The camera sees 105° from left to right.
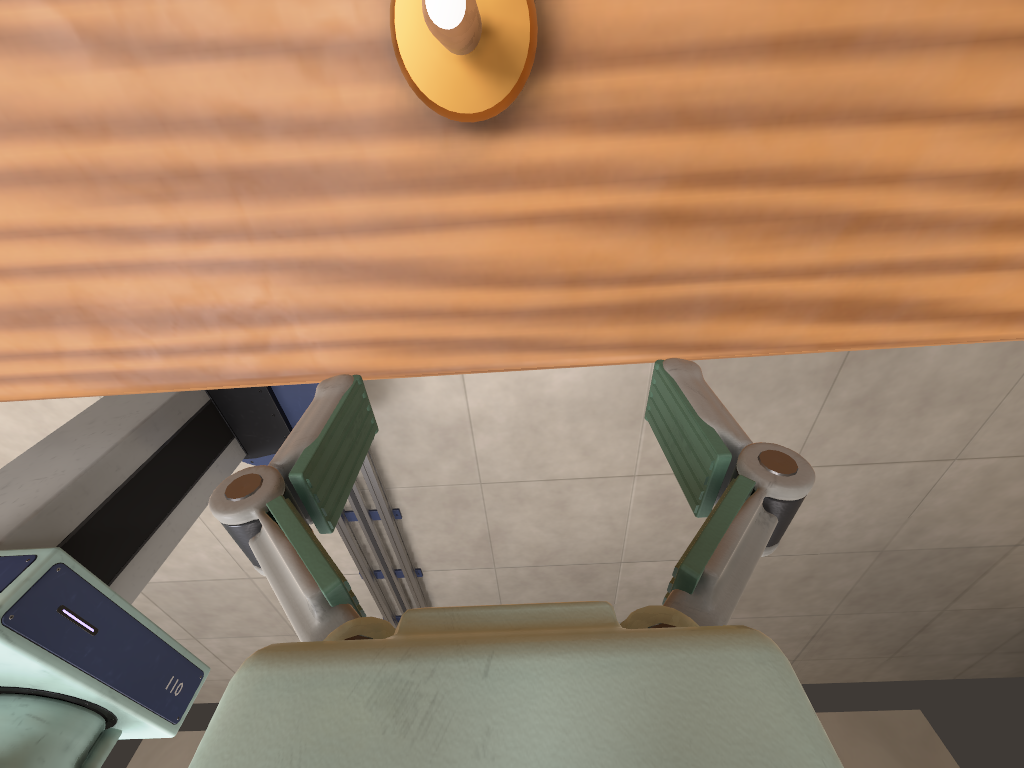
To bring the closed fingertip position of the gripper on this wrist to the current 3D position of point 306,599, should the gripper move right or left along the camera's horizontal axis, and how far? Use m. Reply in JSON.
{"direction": "left", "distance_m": 0.037}

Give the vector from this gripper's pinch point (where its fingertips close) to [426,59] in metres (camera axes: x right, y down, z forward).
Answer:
(-0.041, -0.163, 0.056)

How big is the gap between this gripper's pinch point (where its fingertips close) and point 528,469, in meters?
1.40

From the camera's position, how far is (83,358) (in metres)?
0.32

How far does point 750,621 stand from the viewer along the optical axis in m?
2.20

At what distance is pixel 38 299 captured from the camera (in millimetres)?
292

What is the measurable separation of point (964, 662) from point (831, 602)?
144.5 centimetres

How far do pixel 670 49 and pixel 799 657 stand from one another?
3.42 metres

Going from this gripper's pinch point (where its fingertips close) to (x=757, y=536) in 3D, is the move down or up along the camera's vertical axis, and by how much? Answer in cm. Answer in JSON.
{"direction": "down", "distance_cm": 2.8}

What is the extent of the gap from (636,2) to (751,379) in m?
1.29

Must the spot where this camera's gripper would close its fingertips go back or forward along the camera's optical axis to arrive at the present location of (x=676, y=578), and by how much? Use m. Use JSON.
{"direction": "back", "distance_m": 0.063}

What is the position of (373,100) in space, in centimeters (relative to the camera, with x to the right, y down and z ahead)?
(-7.9, -16.2, 22.5)

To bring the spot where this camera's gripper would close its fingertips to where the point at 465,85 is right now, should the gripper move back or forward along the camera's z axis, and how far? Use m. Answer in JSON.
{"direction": "forward", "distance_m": 0.062}

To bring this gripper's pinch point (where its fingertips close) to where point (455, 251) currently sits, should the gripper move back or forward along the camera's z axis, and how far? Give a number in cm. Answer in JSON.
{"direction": "forward", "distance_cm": 13.8}

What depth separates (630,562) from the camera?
73.29 inches

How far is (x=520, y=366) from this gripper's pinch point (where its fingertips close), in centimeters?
19.5

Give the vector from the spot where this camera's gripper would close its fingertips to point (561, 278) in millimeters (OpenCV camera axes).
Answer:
(37, -80, 149)

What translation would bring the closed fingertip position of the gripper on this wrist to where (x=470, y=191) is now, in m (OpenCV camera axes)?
(-0.026, -0.127, 0.116)

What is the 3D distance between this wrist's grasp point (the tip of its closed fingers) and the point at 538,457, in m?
1.36

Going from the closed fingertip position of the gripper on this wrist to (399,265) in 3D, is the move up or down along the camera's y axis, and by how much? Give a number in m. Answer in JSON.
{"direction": "up", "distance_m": 0.088}
